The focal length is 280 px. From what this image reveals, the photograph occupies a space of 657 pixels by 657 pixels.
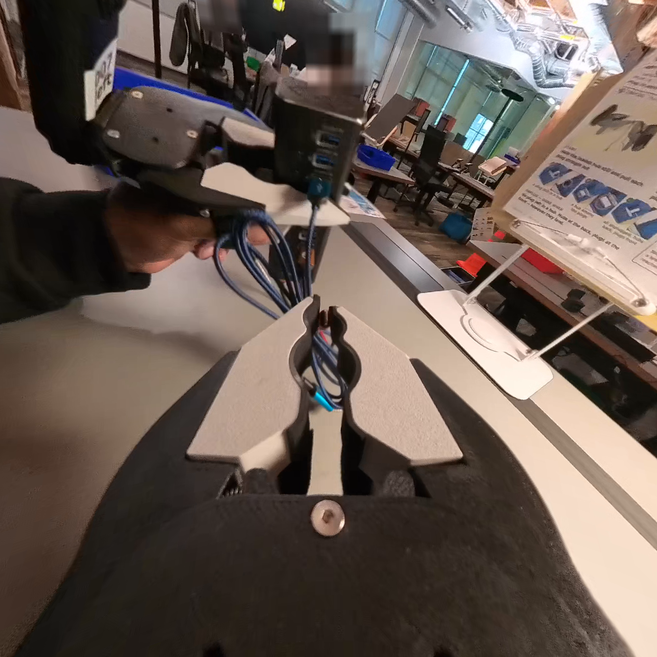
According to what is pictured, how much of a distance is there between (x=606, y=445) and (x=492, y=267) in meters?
1.436

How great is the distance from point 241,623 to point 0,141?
0.626m

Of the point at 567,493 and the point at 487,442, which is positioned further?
the point at 567,493

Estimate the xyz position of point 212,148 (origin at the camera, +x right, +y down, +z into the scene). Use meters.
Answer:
(-0.083, -0.129, 0.197)

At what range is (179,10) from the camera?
305.2cm

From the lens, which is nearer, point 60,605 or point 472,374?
point 60,605

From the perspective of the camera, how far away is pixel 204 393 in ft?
0.266

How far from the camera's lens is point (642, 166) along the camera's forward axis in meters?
0.352

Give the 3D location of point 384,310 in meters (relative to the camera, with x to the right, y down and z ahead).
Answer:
(0.087, -0.028, 0.425)

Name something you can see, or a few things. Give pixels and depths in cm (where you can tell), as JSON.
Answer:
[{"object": "thin red-and-dark cable strand", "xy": [324, 317]}, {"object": "seated plug", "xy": [317, 187], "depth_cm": 18.2}]

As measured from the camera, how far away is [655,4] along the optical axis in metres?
3.403

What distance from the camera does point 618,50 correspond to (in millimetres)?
3731

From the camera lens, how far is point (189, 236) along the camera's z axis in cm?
20.1

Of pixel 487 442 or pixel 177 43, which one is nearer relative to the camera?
pixel 487 442

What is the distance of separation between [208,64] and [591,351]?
184.18 inches

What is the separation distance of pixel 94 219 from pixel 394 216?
4148 millimetres

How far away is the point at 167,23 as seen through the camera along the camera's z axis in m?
4.125

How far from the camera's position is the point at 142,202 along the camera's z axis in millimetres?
190
